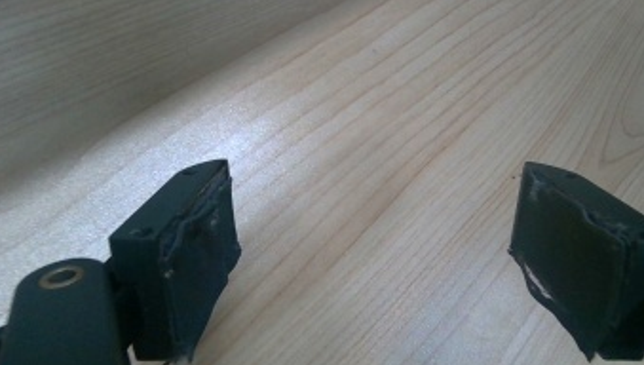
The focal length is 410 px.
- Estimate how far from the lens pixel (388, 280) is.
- roughly 5.4 inches
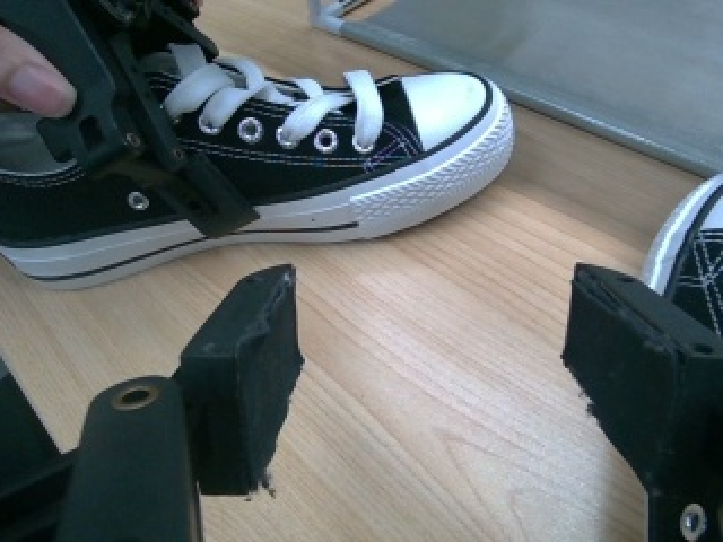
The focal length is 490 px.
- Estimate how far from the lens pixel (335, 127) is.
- roughly 8.3 inches
